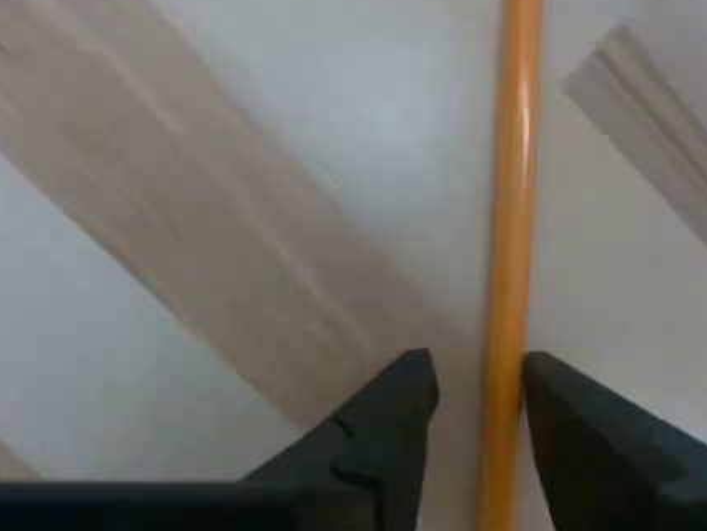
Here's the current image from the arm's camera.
Find the depth of the thin orange pencil at <514, 173>. A rough figure will do.

It's 4 in away.

How far does the camera sit from the surface at <280, 373>? A rough figure will do.

That's 4 in.

Estimate the real-world distance between the surface at <280, 373> and the surface at <661, 193>. A rough figure will do.

Estimated: 3 in.

the depth at the surface at <483, 153>? A rough figure will do.

Around 4 in.

I'm wondering how far the thin orange pencil at <514, 173> is from the surface at <110, 135>. A rough figure will do.

Around 3 in, point to point.

If I'm looking through this camera, how far away is the surface at <661, 193>? A rough figure will do.

Roughly 4 in.

How far away from the viewer does the surface at <426, 89> sit? A rough figure will do.

Roughly 4 in.

Can you estimate how far the surface at <426, 89> is from the surface at <193, 423>? A rough figure will do.

My estimate is 3 in.

